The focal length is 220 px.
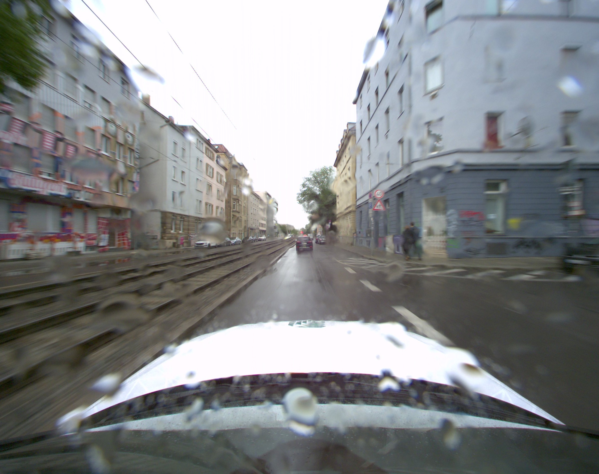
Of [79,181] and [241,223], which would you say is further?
[241,223]

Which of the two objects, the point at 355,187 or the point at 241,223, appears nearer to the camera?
the point at 355,187

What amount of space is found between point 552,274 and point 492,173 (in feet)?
18.2

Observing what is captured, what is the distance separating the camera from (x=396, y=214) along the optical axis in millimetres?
14741

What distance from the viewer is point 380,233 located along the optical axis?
18228 millimetres

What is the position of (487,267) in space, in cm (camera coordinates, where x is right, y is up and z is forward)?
(733, -127, 896)

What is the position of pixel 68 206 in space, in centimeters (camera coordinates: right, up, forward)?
(-1867, 228, 1779)

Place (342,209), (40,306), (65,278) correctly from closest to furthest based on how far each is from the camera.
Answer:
1. (40,306)
2. (65,278)
3. (342,209)

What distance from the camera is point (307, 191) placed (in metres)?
53.5

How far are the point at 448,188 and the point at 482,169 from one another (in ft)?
5.69

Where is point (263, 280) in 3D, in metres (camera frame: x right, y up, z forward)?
(-1.42, -1.57, 7.92)

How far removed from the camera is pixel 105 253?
2032cm

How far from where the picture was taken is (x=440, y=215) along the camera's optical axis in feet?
38.4

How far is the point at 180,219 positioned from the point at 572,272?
35887 millimetres

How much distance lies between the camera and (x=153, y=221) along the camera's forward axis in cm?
2665

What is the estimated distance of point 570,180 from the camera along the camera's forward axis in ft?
36.9

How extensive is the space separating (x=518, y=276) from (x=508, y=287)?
7.08 ft

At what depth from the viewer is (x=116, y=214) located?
73.3 ft

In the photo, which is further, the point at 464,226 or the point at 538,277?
the point at 464,226

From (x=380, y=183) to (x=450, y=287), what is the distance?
1327cm

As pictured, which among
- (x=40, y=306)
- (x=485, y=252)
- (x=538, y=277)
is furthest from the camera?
(x=485, y=252)

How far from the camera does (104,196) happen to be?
19859 mm

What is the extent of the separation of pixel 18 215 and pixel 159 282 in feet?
54.5
